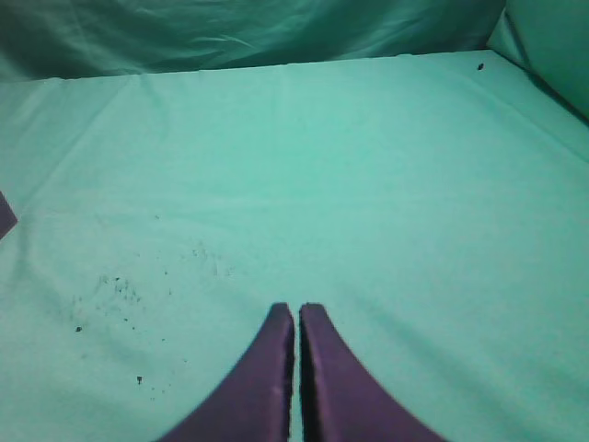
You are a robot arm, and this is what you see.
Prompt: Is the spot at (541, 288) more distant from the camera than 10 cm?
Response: yes

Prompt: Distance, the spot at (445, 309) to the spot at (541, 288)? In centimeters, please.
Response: 5.9

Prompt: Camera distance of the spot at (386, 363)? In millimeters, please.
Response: 243

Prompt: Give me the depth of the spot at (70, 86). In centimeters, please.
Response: 63.3

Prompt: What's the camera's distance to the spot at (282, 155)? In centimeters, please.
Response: 42.4

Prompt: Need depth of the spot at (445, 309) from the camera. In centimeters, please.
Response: 26.6

